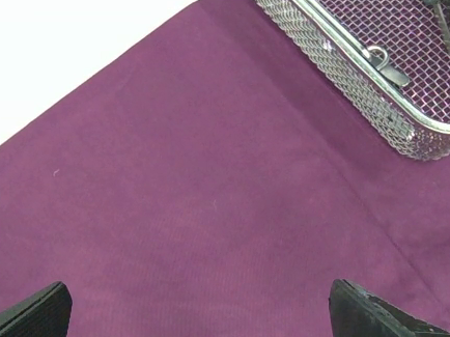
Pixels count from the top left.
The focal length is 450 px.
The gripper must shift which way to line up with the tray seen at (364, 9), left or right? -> Right
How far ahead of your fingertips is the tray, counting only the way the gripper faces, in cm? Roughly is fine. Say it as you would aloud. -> Twenty-seven centimetres
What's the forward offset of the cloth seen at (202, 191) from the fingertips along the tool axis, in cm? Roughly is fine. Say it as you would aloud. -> Sixteen centimetres
